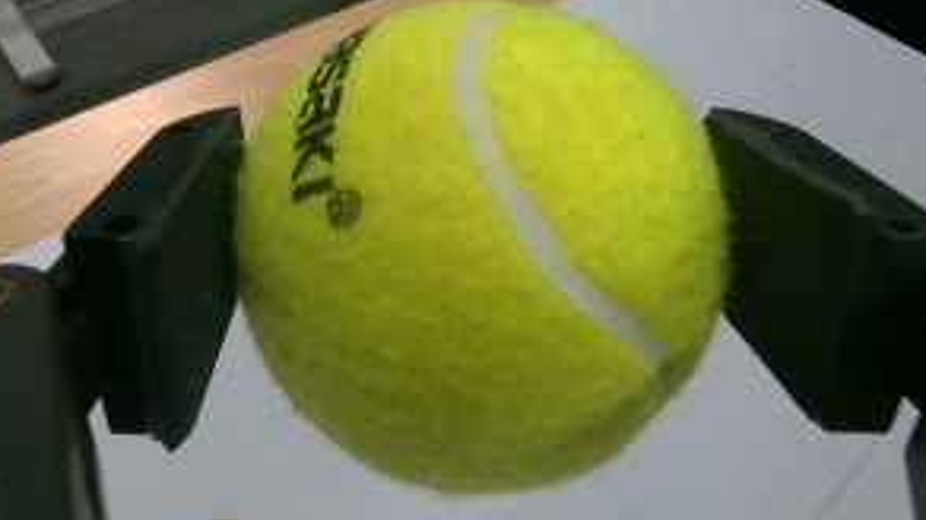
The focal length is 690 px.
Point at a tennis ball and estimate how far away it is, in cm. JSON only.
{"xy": [480, 210], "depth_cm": 6.3}
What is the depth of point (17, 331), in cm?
6.7
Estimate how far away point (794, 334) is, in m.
0.084
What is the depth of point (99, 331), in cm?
7.5
